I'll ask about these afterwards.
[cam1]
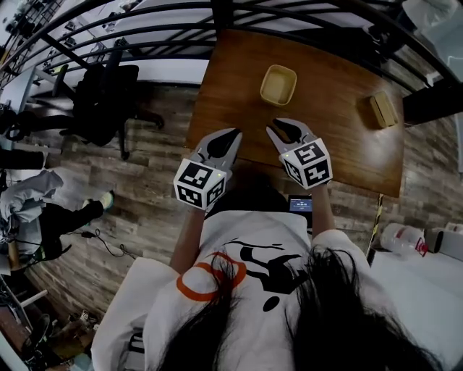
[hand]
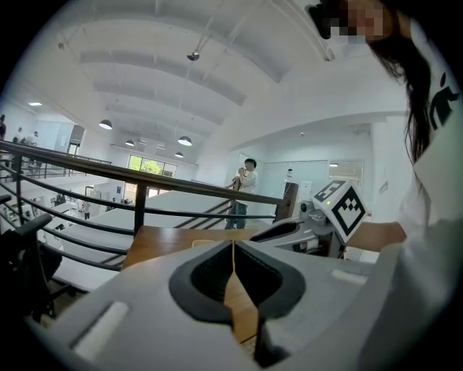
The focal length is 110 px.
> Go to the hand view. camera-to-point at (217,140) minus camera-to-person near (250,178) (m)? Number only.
1.94
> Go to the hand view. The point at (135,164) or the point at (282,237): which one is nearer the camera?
point at (282,237)
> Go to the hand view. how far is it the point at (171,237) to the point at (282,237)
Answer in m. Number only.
0.53
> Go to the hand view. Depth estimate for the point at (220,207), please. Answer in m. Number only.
2.45
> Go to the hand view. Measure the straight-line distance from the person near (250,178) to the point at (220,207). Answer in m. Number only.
0.97
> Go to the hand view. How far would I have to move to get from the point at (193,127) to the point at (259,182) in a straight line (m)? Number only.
3.63
